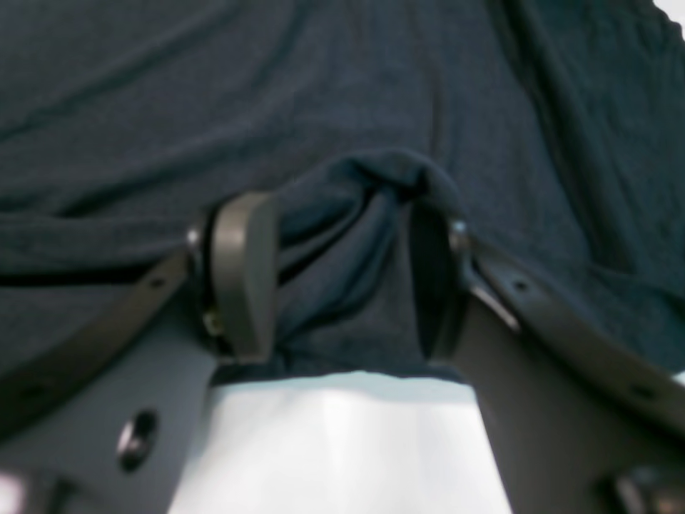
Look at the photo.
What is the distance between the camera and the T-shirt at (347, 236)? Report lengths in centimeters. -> Estimated at 16.1 cm.
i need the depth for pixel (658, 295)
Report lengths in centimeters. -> About 17.8 cm from the camera.
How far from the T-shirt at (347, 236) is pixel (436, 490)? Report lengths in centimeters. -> That's roughly 10.8 cm.
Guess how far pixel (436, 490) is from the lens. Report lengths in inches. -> I'd estimate 6.2 in.
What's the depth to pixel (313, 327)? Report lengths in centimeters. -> It's roughly 15.6 cm from the lens.
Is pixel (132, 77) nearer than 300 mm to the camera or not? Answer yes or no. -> yes
